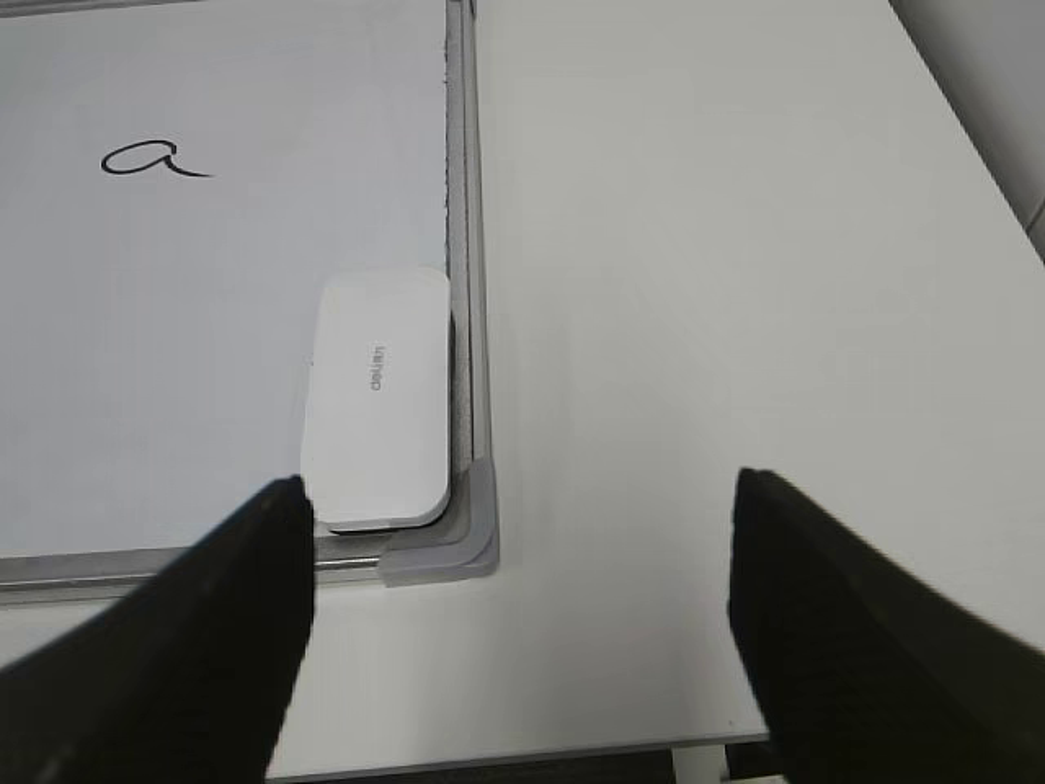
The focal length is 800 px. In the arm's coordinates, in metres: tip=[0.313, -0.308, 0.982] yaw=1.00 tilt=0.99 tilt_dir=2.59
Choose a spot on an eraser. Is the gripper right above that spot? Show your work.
Eraser: pixel (381, 397)
Going straight down, the gripper lands at: (526, 733)
Offset right in the image ≈ -0.059 m
Offset up in the image ≈ 0.126 m
Image right, in the arm's axes = (cos(yaw), sin(yaw)) = (cos(1.00), sin(1.00)) = (0.540, 0.841)
Image up, in the arm's axes = (-sin(yaw), cos(yaw)) = (-0.841, 0.540)
Move = offset right · image right + offset up · image up = -0.059 · (0.540, 0.841) + 0.126 · (-0.841, 0.540) = (-0.138, 0.018) m
Target = tip + move = (0.313, -0.308) + (-0.138, 0.018) = (0.175, -0.290) m
Length of the move = √((-0.138)² + 0.018²) = 0.139 m
Lined up (within 0.02 m)? 0.139 ≥ 0.02, so no
